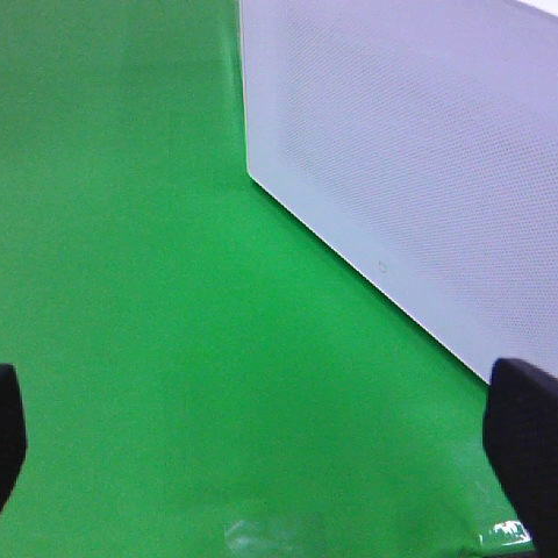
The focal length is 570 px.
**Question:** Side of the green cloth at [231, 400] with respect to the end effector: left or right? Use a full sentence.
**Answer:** To bring the tool in line with the green cloth at [231, 400], nudge it left.

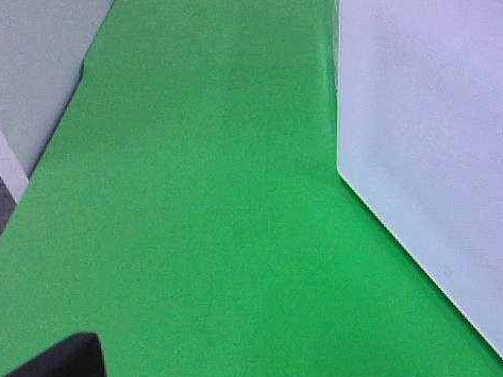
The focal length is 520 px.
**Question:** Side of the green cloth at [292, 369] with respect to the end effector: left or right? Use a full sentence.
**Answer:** To bring the tool in line with the green cloth at [292, 369], nudge it left.

